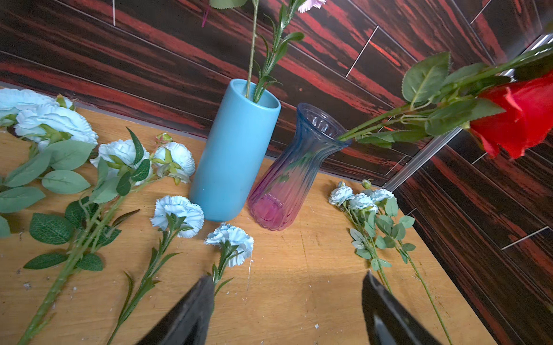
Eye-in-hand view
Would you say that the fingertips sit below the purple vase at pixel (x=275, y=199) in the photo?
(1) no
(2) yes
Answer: (2) yes
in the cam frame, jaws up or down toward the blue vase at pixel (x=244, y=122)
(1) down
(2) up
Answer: (2) up
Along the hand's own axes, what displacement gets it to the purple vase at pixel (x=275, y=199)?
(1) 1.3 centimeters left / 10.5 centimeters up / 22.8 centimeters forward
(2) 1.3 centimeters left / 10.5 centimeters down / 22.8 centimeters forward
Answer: (2) 1.3 centimeters left / 10.5 centimeters down / 22.8 centimeters forward
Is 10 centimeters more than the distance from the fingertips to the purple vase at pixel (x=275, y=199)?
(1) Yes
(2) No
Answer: (2) No
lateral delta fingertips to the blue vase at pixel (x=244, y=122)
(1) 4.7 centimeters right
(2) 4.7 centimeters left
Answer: (2) 4.7 centimeters left
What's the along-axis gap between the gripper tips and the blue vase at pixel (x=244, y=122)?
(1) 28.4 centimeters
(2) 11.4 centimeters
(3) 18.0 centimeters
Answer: (3) 18.0 centimeters
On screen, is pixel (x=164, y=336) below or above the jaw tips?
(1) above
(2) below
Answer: (2) below
